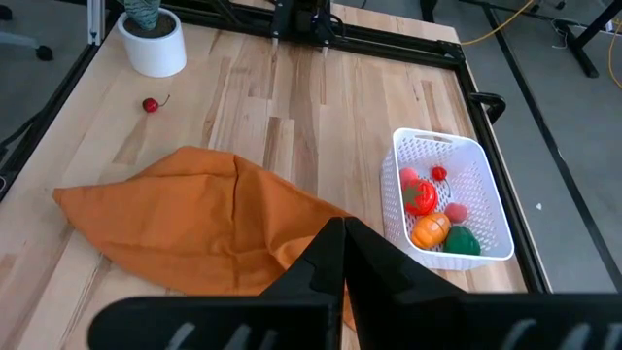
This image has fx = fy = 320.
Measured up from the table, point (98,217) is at 3.0 centimetres.
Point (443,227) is 3.8 centimetres above the table.
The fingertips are 31.6 centimetres off the table.
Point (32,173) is 0.0 centimetres above the table.
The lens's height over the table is 41.4 centimetres.
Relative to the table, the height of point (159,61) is 3.1 centimetres.
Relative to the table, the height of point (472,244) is 4.5 centimetres.
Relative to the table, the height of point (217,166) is 2.5 centimetres.
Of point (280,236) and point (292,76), point (292,76) is lower.
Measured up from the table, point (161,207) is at 3.0 centimetres.
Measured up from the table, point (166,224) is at 2.5 centimetres.
